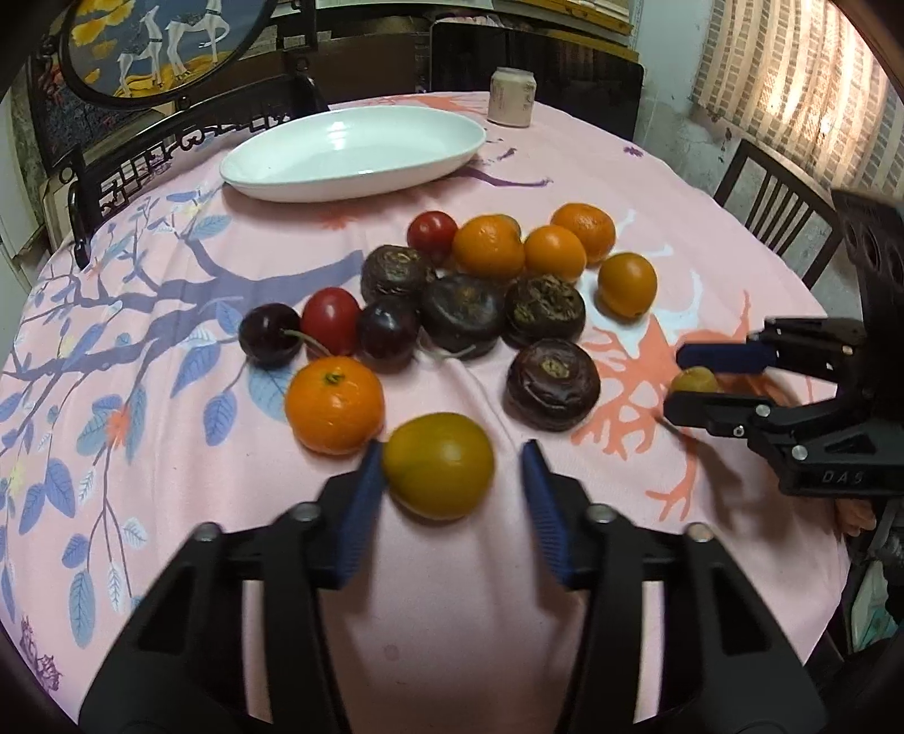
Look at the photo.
Query: If you read the photo like a line of English text, does the longan come after or before the middle?
Result: after
Query: Which would a vertical shutter slit moving right-to-left across the frame expose first, the yellow-green orange at x=438, y=466 or the longan?
Result: the longan
